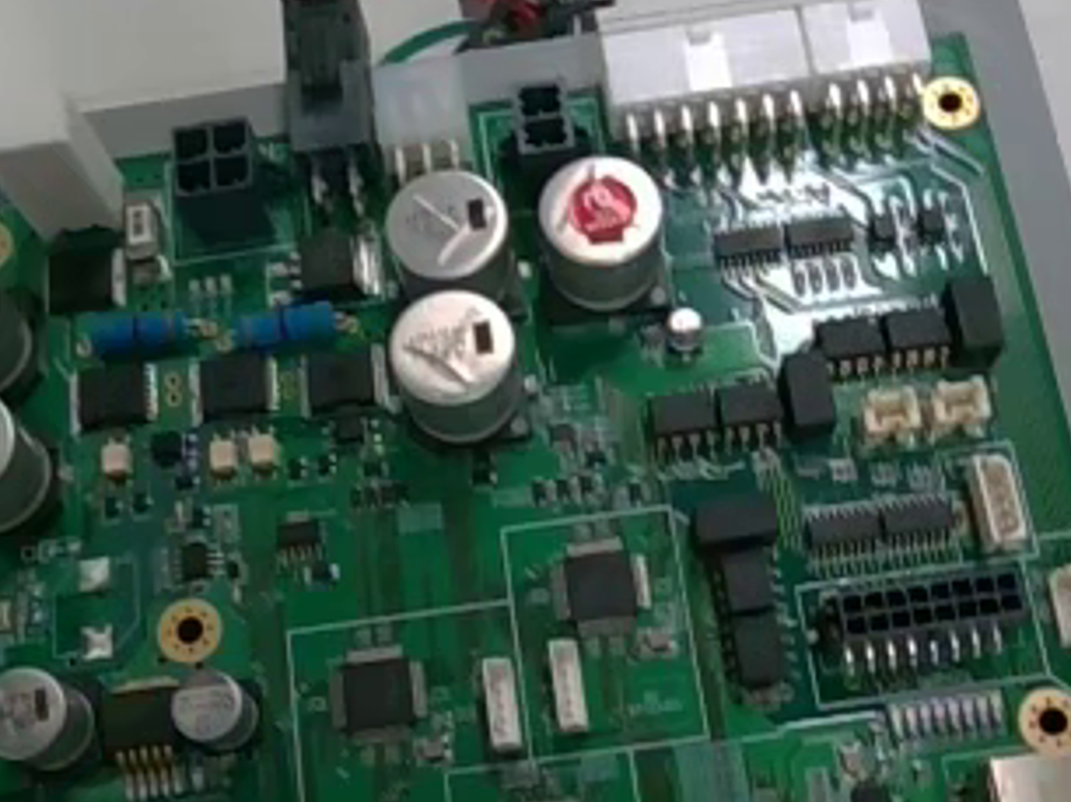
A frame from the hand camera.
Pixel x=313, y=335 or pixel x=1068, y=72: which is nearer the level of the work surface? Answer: pixel x=1068, y=72
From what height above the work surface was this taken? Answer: roughly 33.4 cm
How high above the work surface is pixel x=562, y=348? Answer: roughly 14.6 cm
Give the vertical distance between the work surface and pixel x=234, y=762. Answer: roughly 14.6 cm
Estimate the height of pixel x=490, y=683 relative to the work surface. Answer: roughly 14.9 cm
